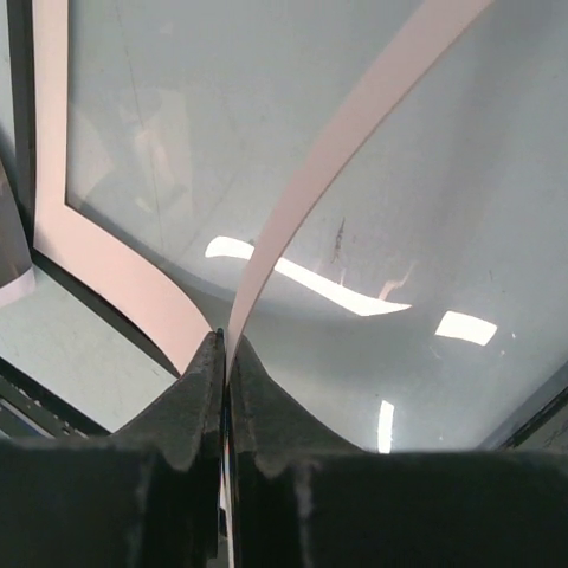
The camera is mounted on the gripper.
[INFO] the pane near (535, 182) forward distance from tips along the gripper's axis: 5.5 centimeters
